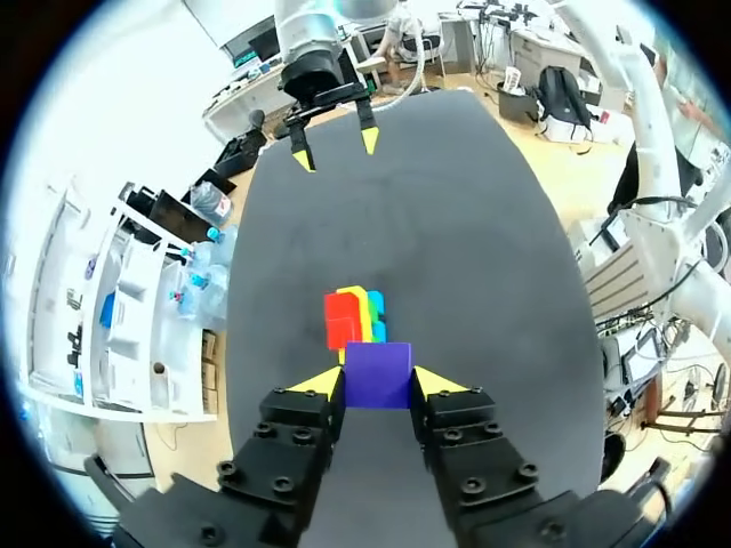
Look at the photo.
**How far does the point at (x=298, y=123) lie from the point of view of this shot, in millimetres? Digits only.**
291

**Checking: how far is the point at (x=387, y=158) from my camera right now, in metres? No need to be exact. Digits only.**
0.47

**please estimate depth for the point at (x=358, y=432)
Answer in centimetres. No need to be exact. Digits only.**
31

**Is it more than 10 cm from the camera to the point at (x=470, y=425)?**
No

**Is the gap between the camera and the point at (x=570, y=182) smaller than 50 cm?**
No

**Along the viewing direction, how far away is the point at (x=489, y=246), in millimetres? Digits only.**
349

